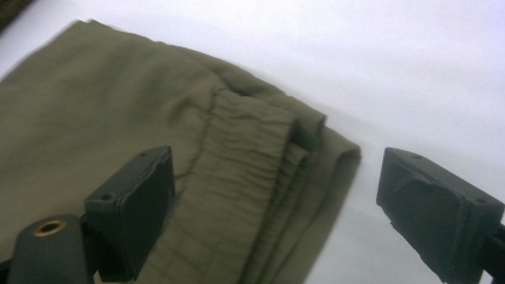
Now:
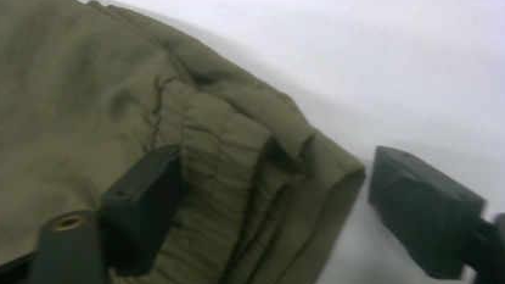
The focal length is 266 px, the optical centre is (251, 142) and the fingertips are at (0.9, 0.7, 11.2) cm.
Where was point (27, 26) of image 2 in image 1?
[112, 59]
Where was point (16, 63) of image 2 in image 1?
[100, 86]
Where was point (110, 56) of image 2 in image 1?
[176, 76]
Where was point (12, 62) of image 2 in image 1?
[97, 85]
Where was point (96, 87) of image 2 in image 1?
[162, 99]
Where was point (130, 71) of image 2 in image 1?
[191, 85]
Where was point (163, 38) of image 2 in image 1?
[213, 66]
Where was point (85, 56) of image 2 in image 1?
[157, 77]
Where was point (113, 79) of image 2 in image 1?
[177, 92]
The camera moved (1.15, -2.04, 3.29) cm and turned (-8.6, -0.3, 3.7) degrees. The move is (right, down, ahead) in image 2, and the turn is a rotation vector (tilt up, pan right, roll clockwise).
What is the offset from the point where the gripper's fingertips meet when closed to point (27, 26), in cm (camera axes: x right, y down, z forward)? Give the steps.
Same point in image 1: (112, 59)
Lens distortion: small
With the camera's turn undone = (112, 59) rotated by (8.6, 0.3, -3.7) degrees = (99, 23)
Disparity in x = 99 - 27 = 72 px
Pixels from centre = 99 - 251 = -152 px
Depth = (focal length * move right - pixels from centre * move ahead) / disparity = (266 * 1.15 - (-152) * 3.29) / 72 = (305.9 - (-500.08)) / 72 = 805.98 / 72 = 11.2 cm
Right of the camera = (x - centre x) * depth / focal length = (27 - 251) * 11.2 / 266 = -9.4 cm
Down from the camera = (y - centre y) * depth / focal length = (26 - 142) * 11.2 / 266 = -4.9 cm
From the fingertips = (right, down, depth) - fingertips = (-9.4, -4.9, 11.2) - (0.9, 0.7, 11.2) = (-10.3, -5.6, 0.0) cm
Would closing now pinch that exact spot? no
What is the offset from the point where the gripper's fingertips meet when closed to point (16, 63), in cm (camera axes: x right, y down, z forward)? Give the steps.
Same point in image 1: (100, 86)
Lens distortion: small
With the camera's turn undone = (100, 86) rotated by (8.6, 0.3, -3.7) degrees = (91, 53)
Disparity in x = 91 - 16 = 75 px
Pixels from centre = 91 - 251 = -160 px
Depth = (focal length * move right - pixels from centre * move ahead) / disparity = (266 * 1.15 - (-160) * 3.29) / 75 = (305.9 - (-526.4)) / 75 = 832.3 / 75 = 11.1 cm
Right of the camera = (x - centre x) * depth / focal length = (16 - 251) * 11.1 / 266 = -9.8 cm
Down from the camera = (y - centre y) * depth / focal length = (63 - 142) * 11.1 / 266 = -3.3 cm
From the fingertips = (right, down, depth) - fingertips = (-9.8, -3.3, 11.1) - (0.9, 0.7, 11.2) = (-10.7, -4.0, -0.1) cm
Would closing now pinch that exact spot? no
